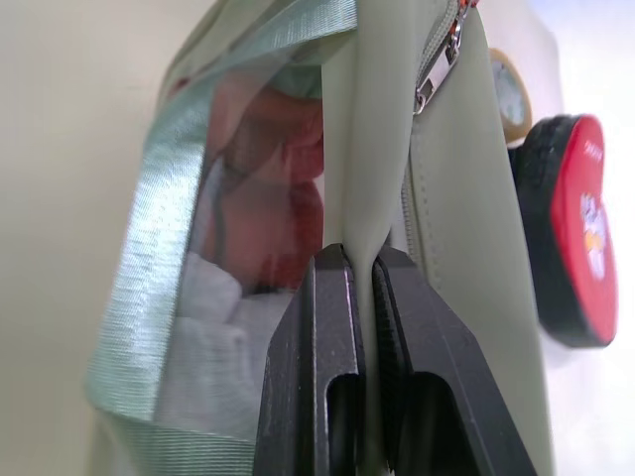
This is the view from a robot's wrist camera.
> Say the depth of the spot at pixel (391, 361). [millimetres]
~63 millimetres
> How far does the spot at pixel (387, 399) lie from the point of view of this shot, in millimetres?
~65 millimetres
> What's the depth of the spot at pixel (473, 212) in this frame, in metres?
~0.108 metres
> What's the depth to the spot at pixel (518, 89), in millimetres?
~438 millimetres
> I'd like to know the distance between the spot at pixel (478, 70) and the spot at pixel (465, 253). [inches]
~2.3 inches
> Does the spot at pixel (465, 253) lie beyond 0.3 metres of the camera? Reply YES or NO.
NO
